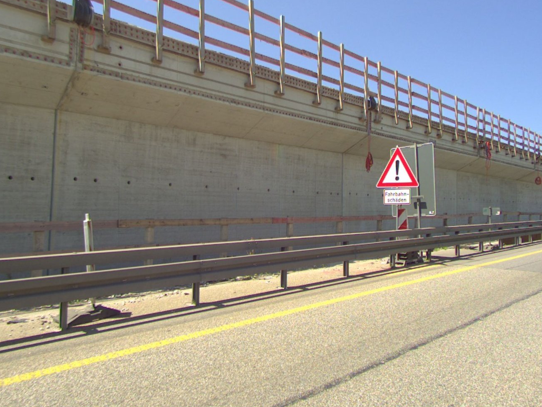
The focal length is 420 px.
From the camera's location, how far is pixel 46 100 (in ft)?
25.8

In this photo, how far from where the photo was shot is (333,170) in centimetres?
1477

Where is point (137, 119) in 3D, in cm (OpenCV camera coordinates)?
(-311, -188, 939)

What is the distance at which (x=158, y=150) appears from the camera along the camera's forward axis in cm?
983

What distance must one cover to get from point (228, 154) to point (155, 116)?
98.8 inches

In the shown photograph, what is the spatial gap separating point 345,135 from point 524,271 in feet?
21.1

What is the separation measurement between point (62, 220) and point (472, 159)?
65.0 feet

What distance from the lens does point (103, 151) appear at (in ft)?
29.0

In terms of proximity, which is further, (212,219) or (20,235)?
(212,219)

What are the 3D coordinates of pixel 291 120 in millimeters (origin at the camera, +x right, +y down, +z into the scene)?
(572, -2279, 11902)

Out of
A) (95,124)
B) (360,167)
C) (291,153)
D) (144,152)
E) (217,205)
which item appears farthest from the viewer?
(360,167)

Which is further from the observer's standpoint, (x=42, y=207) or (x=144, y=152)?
(x=144, y=152)

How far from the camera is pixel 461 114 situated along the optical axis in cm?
1950

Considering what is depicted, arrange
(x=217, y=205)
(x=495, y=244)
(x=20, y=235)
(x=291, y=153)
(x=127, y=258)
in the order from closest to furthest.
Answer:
(x=127, y=258) < (x=20, y=235) < (x=217, y=205) < (x=291, y=153) < (x=495, y=244)

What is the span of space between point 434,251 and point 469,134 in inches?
338

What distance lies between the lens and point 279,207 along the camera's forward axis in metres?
12.8

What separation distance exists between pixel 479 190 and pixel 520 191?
7186mm

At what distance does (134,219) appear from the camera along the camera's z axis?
7.73m

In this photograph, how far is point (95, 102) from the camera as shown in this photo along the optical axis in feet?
27.5

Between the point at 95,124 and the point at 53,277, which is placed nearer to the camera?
the point at 53,277

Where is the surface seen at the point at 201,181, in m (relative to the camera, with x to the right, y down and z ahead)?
(-1.83, -0.56, 10.72)

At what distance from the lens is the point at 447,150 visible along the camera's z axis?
19.1 meters

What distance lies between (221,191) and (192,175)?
1.04 metres
